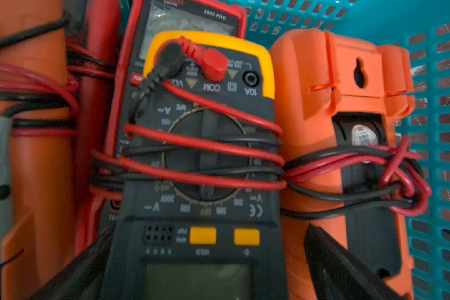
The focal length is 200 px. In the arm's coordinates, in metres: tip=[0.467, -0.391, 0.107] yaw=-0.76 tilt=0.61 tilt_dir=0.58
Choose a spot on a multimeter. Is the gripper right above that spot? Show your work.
Multimeter: at (200, 162)
Where the gripper would land: (213, 235)
Gap right in the picture ≈ -0.008 m
Gap up in the picture ≈ 0.033 m
Picture right, in the arm's axes = (cos(yaw), sin(yaw)) = (cos(-0.76), sin(-0.76)) = (0.725, -0.689)
Picture up, in the arm's axes = (-sin(yaw), cos(yaw)) = (0.689, 0.725)
Move = gap right · picture right + gap up · picture up = -0.008 · (0.725, -0.689) + 0.033 · (0.689, 0.725) = (0.017, 0.029) m
Goal = tip + move = (0.467, -0.391) + (0.017, 0.029) = (0.484, -0.362) m
Length of the move = √(0.017² + 0.029²) = 0.034 m
Lined up (within 0.02 m)? 0.034 ≥ 0.02, so no
